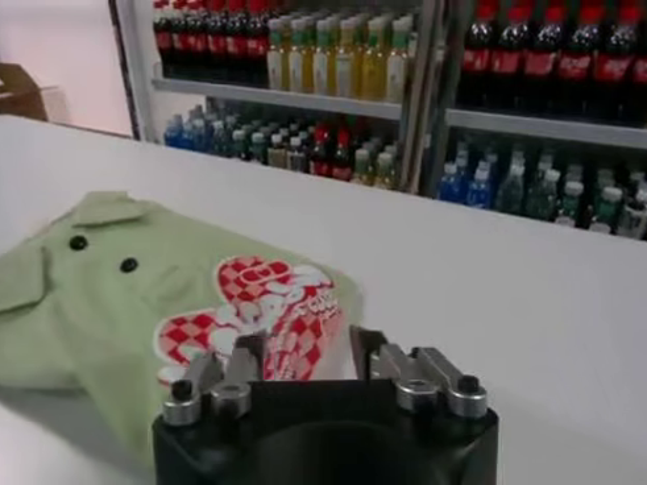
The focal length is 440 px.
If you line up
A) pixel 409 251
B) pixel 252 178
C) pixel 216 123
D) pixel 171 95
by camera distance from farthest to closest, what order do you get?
pixel 171 95 > pixel 216 123 > pixel 252 178 > pixel 409 251

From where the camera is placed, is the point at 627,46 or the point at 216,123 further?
the point at 216,123

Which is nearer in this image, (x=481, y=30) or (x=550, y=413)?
(x=550, y=413)

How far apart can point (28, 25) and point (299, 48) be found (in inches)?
84.62

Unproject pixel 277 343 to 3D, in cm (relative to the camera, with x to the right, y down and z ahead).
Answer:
(-3.0, 6.6, 28.3)

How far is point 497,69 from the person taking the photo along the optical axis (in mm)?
1063

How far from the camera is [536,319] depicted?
34.8 cm

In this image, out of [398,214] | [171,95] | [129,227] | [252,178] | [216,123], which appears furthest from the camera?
[171,95]

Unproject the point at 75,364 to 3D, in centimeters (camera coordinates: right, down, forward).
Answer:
(-14.9, 7.3, 25.2)

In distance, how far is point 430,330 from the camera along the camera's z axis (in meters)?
0.335

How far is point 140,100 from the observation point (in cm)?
214.1

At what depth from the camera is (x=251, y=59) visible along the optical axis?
4.293 feet

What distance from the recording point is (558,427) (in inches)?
10.48

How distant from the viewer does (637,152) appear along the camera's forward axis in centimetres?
120.4

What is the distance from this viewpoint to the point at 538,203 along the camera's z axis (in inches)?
44.83

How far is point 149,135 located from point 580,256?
85.98 inches

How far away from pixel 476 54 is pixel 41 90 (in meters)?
2.665

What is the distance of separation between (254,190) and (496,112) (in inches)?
31.21

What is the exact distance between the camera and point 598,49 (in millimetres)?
984

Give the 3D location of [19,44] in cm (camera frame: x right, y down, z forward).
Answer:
(-183.7, -119.6, 253.1)

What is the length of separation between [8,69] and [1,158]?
2.653 m

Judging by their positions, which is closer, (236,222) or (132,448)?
(132,448)

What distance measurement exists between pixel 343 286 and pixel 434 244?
0.132 metres
